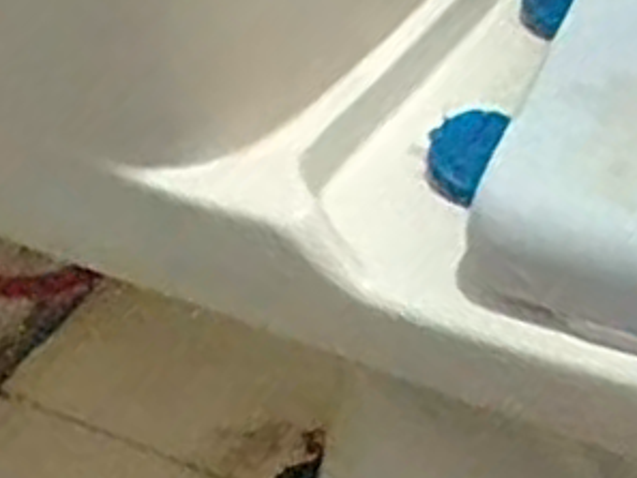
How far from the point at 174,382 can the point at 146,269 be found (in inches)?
17.22

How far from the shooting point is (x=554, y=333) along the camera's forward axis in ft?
1.91

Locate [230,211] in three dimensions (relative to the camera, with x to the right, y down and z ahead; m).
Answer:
(-0.038, -0.012, 0.625)

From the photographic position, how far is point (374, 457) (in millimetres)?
934

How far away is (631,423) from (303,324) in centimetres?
15.7

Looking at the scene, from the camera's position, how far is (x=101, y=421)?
43.54 inches

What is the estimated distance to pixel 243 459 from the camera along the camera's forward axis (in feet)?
3.52

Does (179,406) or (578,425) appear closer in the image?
(578,425)

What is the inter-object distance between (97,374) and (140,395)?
0.04 meters

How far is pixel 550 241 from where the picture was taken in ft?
1.89

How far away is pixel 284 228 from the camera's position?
620 mm

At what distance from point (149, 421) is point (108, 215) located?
1.519 feet

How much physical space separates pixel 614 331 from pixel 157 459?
59.5 centimetres

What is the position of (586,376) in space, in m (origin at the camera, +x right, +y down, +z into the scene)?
(0.111, 0.057, 0.576)

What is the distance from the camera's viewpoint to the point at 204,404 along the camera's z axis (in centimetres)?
109.1

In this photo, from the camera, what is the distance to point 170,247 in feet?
2.15

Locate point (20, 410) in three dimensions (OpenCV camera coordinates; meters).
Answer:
(-0.228, 0.133, 1.107)

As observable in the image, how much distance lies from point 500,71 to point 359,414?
0.926 ft

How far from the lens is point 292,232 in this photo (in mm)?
620
